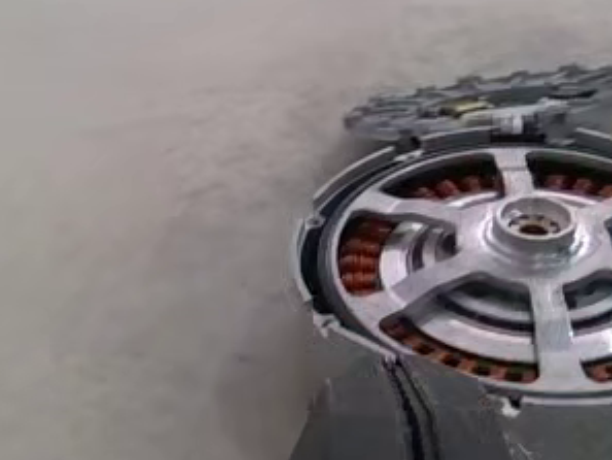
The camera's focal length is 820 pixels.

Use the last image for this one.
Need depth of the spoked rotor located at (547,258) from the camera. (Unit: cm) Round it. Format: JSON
{"estimate_cm": 14}
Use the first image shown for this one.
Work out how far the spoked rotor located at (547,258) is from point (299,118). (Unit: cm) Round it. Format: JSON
{"estimate_cm": 13}
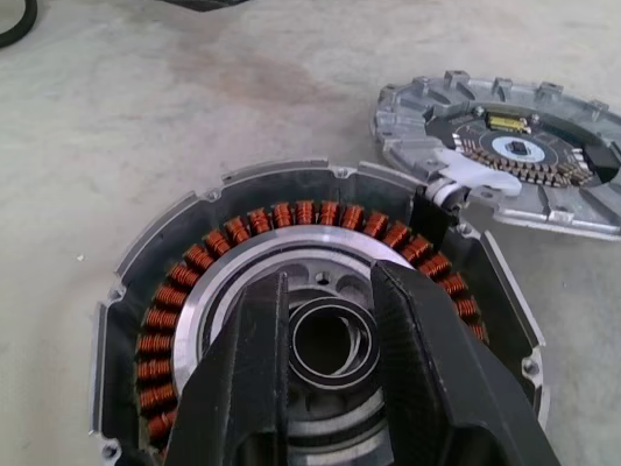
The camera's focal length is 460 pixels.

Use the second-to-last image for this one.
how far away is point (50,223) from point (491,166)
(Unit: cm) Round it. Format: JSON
{"estimate_cm": 11}
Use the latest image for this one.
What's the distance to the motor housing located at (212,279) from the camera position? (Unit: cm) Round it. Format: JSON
{"estimate_cm": 10}
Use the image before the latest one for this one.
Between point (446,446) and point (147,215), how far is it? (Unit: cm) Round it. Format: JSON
{"estimate_cm": 15}
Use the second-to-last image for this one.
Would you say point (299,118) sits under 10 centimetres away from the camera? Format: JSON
{"estimate": false}
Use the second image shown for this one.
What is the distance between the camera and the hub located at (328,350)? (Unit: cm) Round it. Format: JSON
{"estimate_cm": 10}
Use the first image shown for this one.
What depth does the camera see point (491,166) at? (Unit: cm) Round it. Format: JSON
{"estimate_cm": 18}
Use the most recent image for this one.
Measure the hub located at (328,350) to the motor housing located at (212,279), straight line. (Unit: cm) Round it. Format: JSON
{"estimate_cm": 3}
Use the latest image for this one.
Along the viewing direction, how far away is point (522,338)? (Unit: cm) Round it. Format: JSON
{"estimate_cm": 10}
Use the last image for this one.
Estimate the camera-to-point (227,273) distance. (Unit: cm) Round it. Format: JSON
{"estimate_cm": 10}
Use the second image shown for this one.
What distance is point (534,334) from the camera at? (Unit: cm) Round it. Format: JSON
{"estimate_cm": 9}
